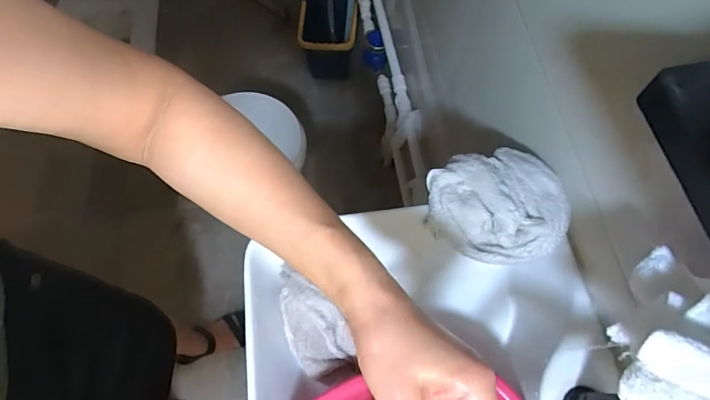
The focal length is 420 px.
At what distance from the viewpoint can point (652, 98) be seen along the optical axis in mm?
242

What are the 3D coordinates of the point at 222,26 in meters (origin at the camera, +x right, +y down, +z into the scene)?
(-0.529, -0.689, 1.676)

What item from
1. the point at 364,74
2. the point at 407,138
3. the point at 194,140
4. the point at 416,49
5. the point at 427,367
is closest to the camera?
the point at 427,367

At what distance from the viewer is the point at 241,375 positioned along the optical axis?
1166mm

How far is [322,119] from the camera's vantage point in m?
1.577

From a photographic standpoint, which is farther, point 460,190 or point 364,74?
point 364,74

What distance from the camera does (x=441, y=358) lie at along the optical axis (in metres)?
0.254

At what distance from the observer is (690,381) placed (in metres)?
0.250

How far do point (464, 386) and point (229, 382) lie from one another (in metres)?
1.078

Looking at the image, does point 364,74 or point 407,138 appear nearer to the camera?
point 407,138

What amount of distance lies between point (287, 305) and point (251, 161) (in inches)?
8.91

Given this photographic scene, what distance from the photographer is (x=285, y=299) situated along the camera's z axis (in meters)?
0.476

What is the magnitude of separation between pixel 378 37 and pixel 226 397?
113.7 centimetres

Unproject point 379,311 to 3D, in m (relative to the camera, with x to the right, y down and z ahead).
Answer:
(0.015, 0.071, 0.266)

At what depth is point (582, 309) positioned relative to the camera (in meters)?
0.456

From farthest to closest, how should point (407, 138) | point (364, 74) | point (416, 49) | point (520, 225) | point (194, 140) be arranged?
point (364, 74) → point (416, 49) → point (407, 138) → point (520, 225) → point (194, 140)

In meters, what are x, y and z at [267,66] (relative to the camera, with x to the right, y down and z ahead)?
(-0.316, -0.480, 1.524)

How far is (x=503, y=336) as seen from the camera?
54.0 centimetres

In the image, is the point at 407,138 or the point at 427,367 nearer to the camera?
the point at 427,367

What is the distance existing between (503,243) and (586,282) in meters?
0.103

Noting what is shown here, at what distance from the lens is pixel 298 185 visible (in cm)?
30.5

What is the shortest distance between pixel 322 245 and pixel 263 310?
22.8 centimetres

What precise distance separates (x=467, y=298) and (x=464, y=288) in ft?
0.048
